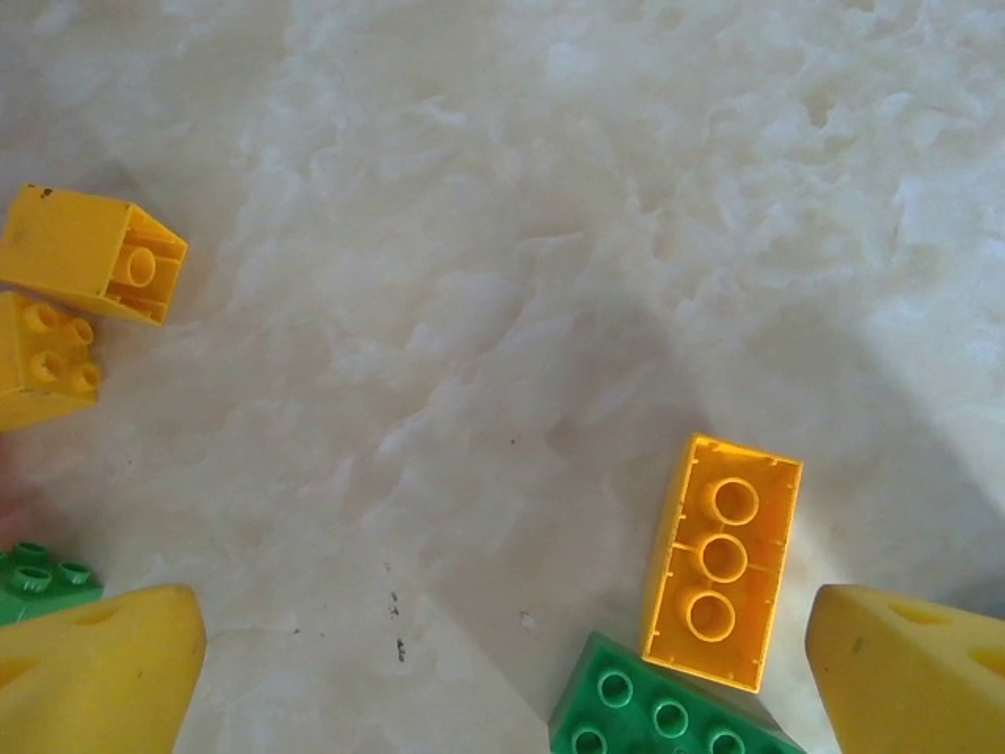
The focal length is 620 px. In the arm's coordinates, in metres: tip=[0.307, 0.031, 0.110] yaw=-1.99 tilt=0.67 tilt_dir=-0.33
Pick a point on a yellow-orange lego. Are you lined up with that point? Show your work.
Yellow-orange lego: pixel (716, 564)
Spot straight below the gripper: (528, 565)
Gap right in the image ≈ 0.053 m
Gap up in the image ≈ 0.001 m
Image right, in the arm's axes = (cos(yaw), sin(yaw)) = (cos(-1.99), sin(-1.99)) = (-0.407, -0.913)
Image up, in the arm's axes = (-sin(yaw), cos(yaw)) = (0.913, -0.407)
Move = gap right * image right + gap up * image up = 0.053 * (-0.407, -0.913) + 0.001 * (0.913, -0.407) = (-0.021, -0.049) m
New position = tip + move = (0.307, 0.031) + (-0.021, -0.049) = (0.286, -0.018) m
Length of the move = sqrt((-0.021)^2 + (-0.049)^2) = 0.053 m
Lined up (within 0.02 m)? 0.053 >= 0.02, so no
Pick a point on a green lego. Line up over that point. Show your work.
Green lego: pixel (622, 706)
Spot straight below the gripper: (528, 565)
Gap right in the image ≈ 0.025 m
Gap up in the image ≈ -0.034 m
Image right, in the arm's axes = (cos(yaw), sin(yaw)) = (cos(-1.99), sin(-1.99)) = (-0.407, -0.913)
Image up, in the arm's axes = (-sin(yaw), cos(yaw)) = (0.913, -0.407)
Move = gap right * image right + gap up * image up = 0.025 * (-0.407, -0.913) + (-0.034) * (0.913, -0.407) = (-0.041, -0.009) m
New position = tip + move = (0.307, 0.031) + (-0.041, -0.009) = (0.266, 0.022) m
Length of the move = sqrt((-0.041)^2 + (-0.009)^2) = 0.042 m
Lined up before moving (within 0.02 m)? 0.042 >= 0.02, so no
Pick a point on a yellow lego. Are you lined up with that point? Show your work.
Yellow lego: pixel (91, 252)
Spot straight below the gripper: (528, 565)
Gap right in the image ≈ -0.131 m
Gap up in the image ≈ 0.094 m
Image right, in the arm's axes = (cos(yaw), sin(yaw)) = (cos(-1.99), sin(-1.99)) = (-0.407, -0.913)
Image up, in the arm's axes = (-sin(yaw), cos(yaw)) = (0.913, -0.407)
Move = gap right * image right + gap up * image up = -0.131 * (-0.407, -0.913) + 0.094 * (0.913, -0.407) = (0.139, 0.081) m
New position = tip + move = (0.307, 0.031) + (0.139, 0.081) = (0.446, 0.112) m
Length of the move = sqrt(0.139^2 + 0.081^2) = 0.161 m
Lined up (within 0.02 m)? 0.161 >= 0.02, so no
